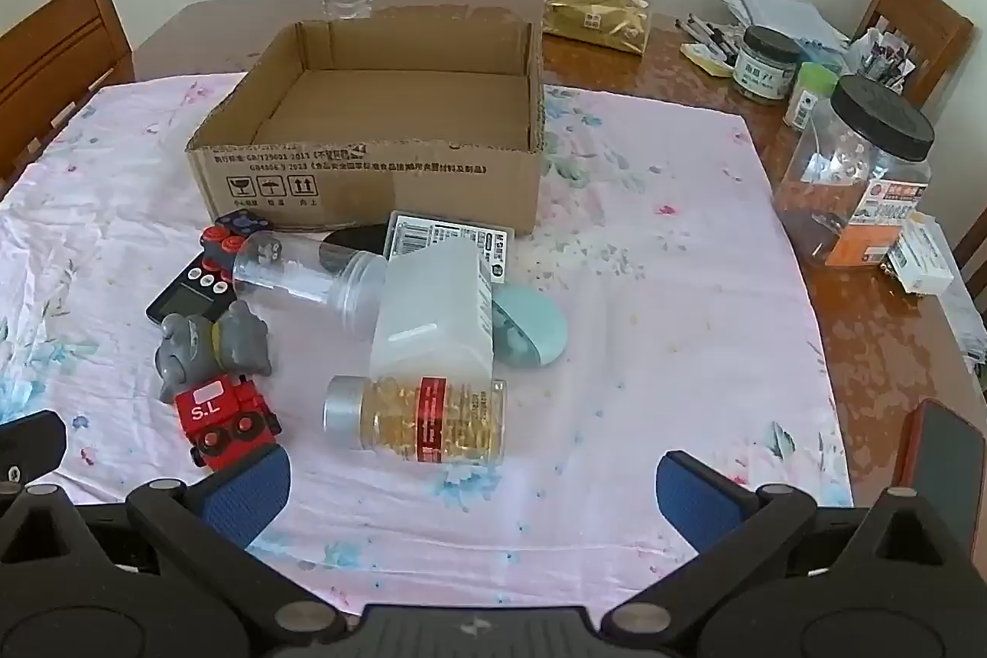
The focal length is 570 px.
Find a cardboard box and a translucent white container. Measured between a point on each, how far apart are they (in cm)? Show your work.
Cardboard box: at (410, 108), depth ≈ 50.1 cm
Translucent white container: at (432, 329), depth ≈ 30.0 cm
Gap across the image ≈ 20.5 cm
Depth gap = 50.1 - 30.0 = 20.1 cm
Total distance = sqrt(gap across the image^2 + depth gap^2) = sqrt(20.5^2 + 20.1^2) = 28.7 cm
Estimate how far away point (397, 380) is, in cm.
29.2
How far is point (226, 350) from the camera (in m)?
0.30
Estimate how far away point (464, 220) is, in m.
0.40
